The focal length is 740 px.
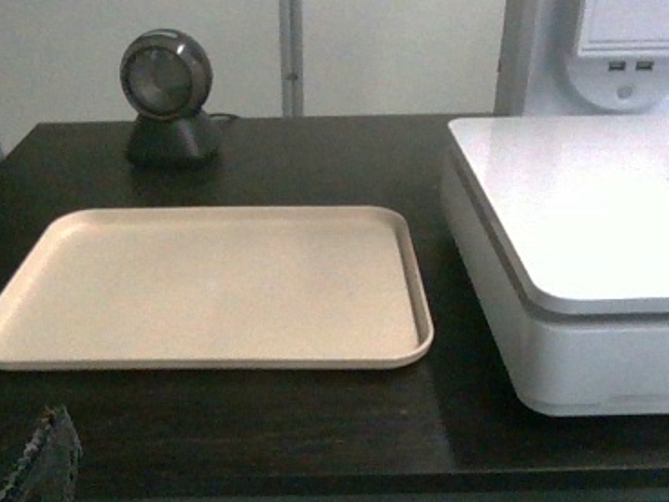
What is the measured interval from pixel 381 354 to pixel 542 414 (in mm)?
111

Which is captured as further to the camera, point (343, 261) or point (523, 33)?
point (523, 33)

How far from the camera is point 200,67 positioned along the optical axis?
2.401 ft

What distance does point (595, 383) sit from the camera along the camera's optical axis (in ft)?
1.27

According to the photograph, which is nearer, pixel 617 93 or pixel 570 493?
pixel 570 493

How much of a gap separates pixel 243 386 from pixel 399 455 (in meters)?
0.11

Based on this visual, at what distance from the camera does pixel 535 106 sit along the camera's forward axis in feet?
2.28

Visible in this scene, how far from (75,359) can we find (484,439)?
0.25 m

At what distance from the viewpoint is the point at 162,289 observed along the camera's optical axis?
544 millimetres

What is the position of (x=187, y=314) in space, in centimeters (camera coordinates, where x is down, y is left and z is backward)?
(4.5, 10.4, -51.3)

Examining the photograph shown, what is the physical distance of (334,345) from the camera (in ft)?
1.57

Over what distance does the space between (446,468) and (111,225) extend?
0.38 m

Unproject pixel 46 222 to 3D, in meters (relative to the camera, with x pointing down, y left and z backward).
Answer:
(-0.026, 0.261, -0.650)

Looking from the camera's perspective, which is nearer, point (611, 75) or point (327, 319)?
point (327, 319)

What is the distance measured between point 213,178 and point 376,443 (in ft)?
1.33

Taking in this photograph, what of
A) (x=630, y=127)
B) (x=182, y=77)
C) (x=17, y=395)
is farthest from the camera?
(x=182, y=77)

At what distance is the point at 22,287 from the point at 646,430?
433 millimetres

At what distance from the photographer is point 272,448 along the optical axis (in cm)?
40.0

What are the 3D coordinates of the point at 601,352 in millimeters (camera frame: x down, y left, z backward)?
(53, -138, -381)

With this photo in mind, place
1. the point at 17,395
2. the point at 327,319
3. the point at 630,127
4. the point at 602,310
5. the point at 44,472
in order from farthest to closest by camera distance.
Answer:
the point at 630,127 > the point at 327,319 > the point at 17,395 > the point at 602,310 > the point at 44,472

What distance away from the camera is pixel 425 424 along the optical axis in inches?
16.34

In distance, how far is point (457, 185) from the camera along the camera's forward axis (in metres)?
0.56

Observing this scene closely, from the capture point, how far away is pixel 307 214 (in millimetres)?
638
